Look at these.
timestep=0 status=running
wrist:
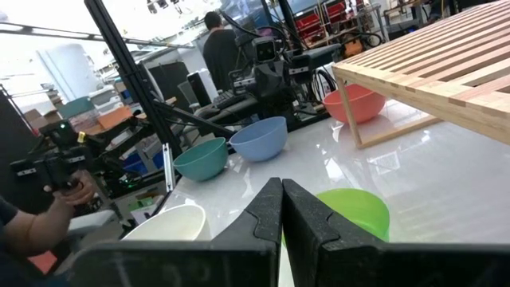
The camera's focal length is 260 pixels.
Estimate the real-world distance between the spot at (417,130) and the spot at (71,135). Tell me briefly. Best guess: 73.7 cm.
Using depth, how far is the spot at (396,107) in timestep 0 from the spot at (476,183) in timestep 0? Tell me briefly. Around 36.9 cm.
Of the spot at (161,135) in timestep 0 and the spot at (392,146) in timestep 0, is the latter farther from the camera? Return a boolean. false
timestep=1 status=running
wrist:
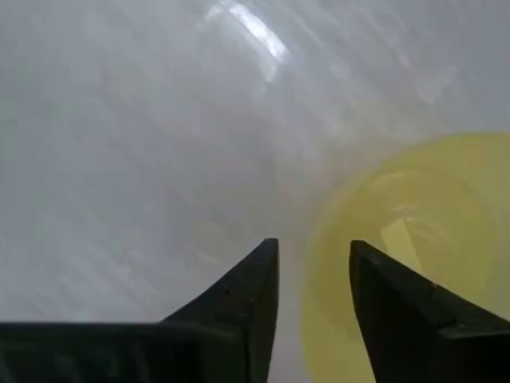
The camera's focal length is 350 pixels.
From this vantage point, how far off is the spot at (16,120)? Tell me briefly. 14.2 cm, roughly.
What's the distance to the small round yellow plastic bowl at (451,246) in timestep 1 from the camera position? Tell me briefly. Roughly 15.4 cm.
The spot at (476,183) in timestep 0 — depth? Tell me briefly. Approximately 31.9 cm.
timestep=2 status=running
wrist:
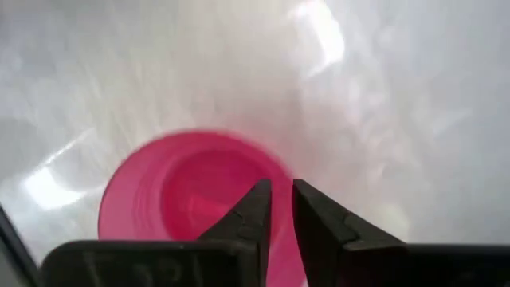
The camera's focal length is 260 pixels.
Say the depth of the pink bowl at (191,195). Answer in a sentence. The pink bowl at (191,195) sits about 17.8 cm away.
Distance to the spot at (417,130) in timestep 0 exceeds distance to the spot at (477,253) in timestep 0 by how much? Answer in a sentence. My estimate is 46.5 cm.
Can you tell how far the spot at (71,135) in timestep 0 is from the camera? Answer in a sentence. It's about 58.2 cm away.
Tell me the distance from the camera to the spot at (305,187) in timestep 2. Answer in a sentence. The spot at (305,187) in timestep 2 sits about 9.3 cm away.
